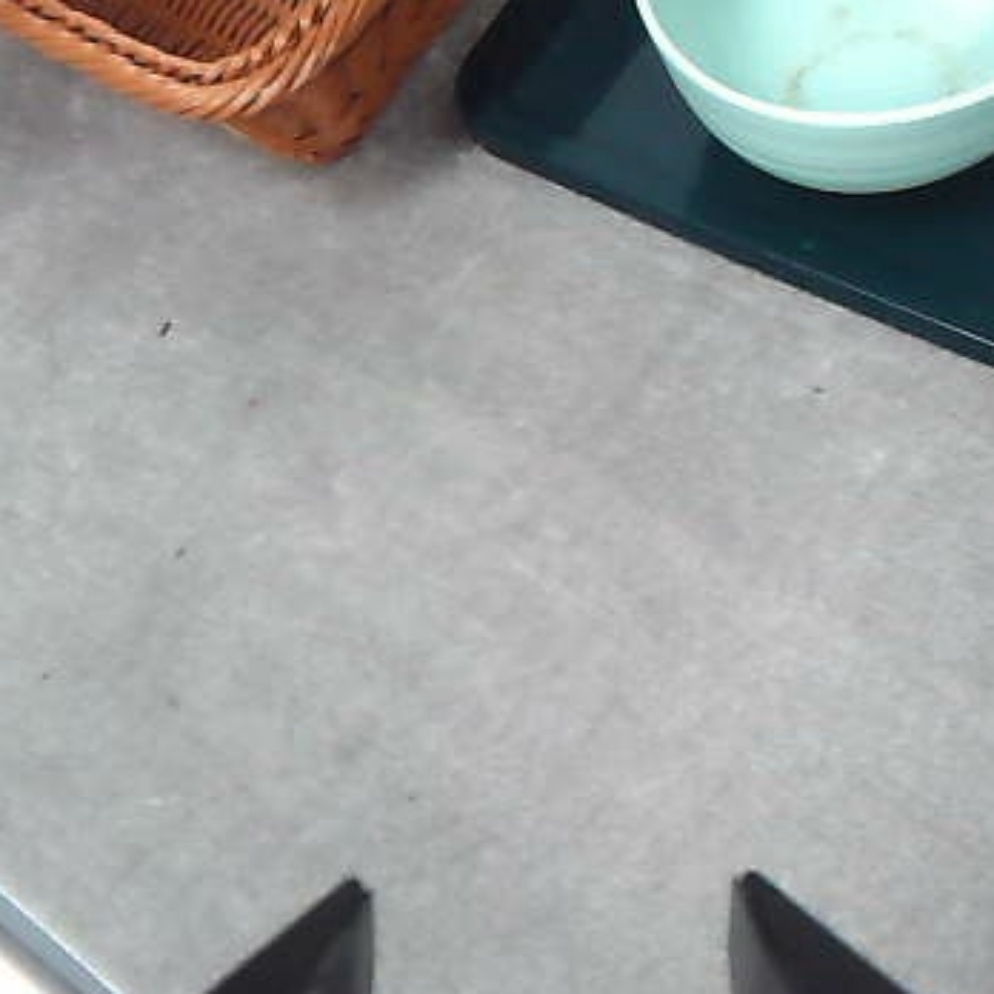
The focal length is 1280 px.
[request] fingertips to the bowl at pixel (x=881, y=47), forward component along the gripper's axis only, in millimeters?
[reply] I'd say 292 mm.
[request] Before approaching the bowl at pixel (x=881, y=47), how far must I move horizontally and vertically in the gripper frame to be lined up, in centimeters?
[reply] Move the gripper 9.4 cm right and 8.8 cm up.
